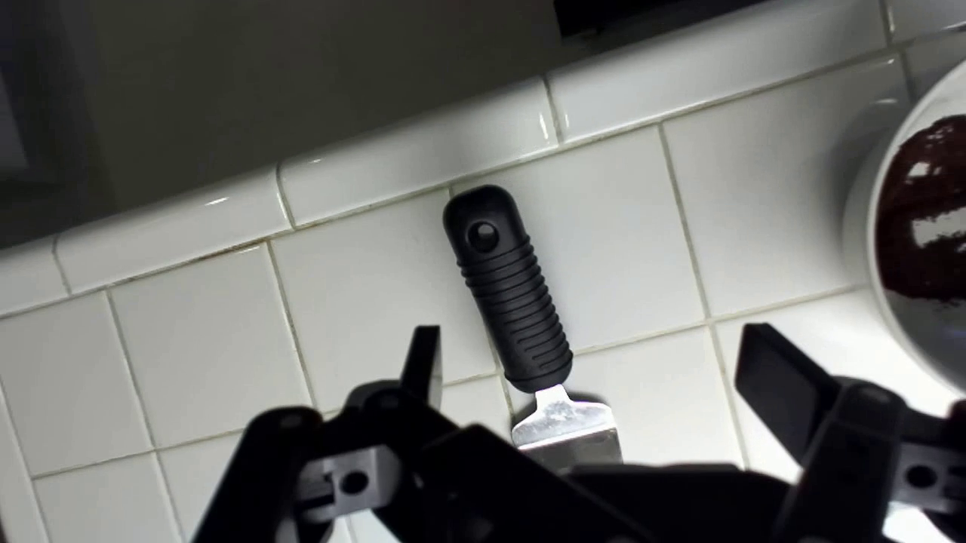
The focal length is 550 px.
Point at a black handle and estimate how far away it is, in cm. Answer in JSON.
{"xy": [481, 216], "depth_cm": 24.1}
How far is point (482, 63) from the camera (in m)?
1.229
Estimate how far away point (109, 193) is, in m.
1.423
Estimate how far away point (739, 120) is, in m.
0.270
